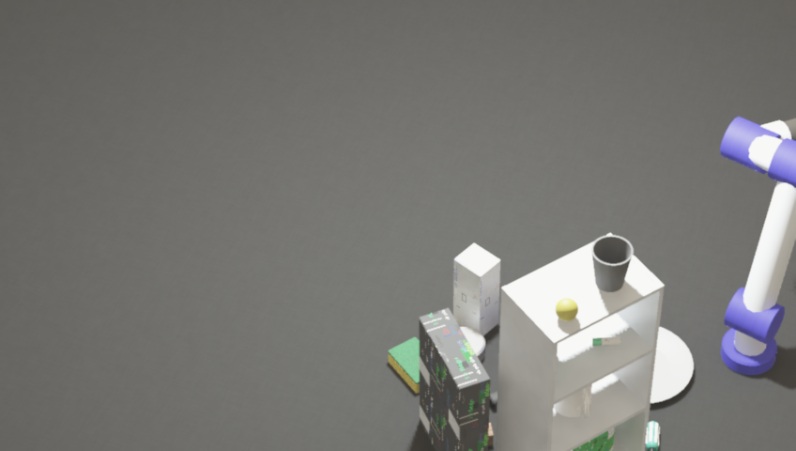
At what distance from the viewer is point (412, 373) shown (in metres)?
4.070

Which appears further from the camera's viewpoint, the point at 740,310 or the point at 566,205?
the point at 566,205

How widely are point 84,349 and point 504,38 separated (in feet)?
4.190

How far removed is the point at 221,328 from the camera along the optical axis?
4202mm

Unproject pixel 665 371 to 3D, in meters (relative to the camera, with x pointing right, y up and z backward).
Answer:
(0.523, -0.286, -4.106)

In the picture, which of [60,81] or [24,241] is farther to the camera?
[60,81]

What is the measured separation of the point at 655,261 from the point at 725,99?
0.535 m

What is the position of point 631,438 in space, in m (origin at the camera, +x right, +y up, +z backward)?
(0.438, -0.399, -3.935)

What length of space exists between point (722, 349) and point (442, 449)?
61.1 centimetres

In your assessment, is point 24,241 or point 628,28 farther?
point 628,28

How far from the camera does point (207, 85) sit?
4716mm

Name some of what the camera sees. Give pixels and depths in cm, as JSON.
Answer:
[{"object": "ball", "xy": [566, 309], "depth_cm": 352.2}, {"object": "cup", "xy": [611, 262], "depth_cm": 361.4}]

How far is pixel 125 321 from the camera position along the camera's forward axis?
4.217 m

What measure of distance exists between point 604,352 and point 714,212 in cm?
80.8

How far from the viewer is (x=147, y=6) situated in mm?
4916

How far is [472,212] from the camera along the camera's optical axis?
442.5 cm

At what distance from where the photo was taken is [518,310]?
3584 mm

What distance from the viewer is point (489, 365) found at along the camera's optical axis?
412.7 cm
